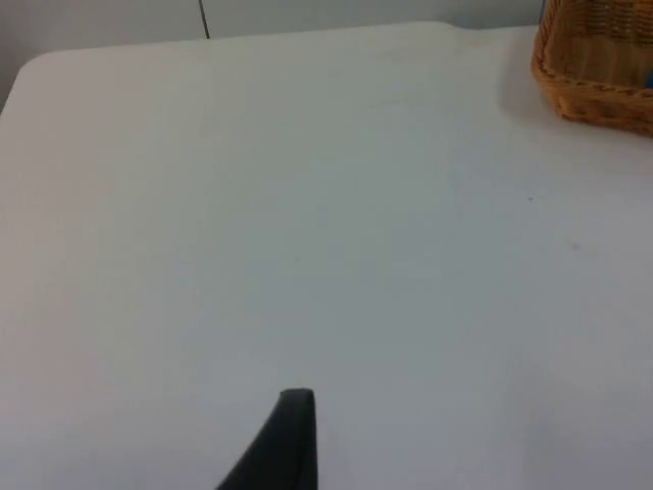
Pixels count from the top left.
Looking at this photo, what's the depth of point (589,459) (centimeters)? 40.4 centimeters from the camera.
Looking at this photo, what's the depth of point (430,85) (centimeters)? 67.9 centimeters from the camera.
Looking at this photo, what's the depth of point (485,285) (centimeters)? 49.8 centimeters from the camera.
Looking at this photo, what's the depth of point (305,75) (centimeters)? 69.8 centimeters from the camera.
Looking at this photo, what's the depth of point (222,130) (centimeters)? 63.7 centimeters from the camera.
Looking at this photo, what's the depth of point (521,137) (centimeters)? 61.6 centimeters from the camera.
